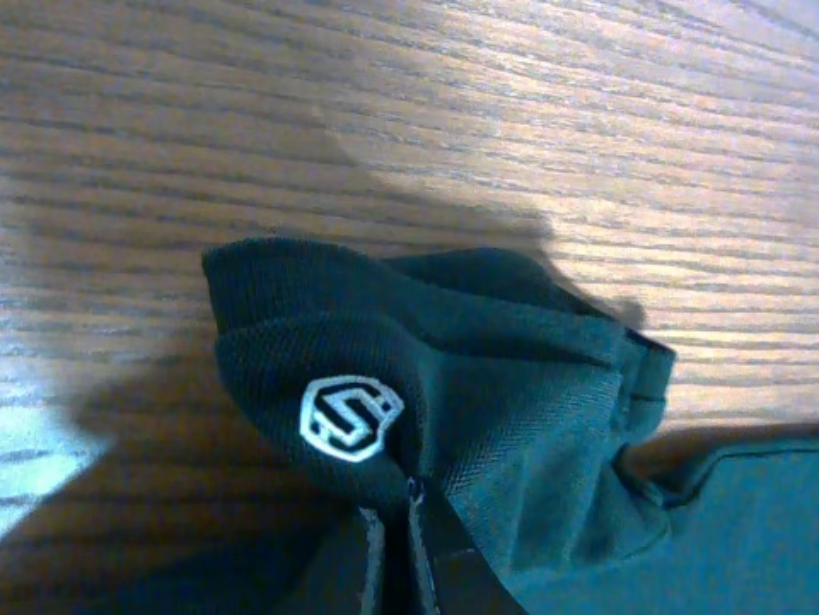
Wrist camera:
Prompt: Which one's further back, the garment at [439, 383] or the small white logo at [352, 407]? Return JSON.
Response: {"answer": "garment"}

Prompt: Can you tell whether the small white logo at [352, 407] is broader than 3 cm? Return JSON.
Response: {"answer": false}

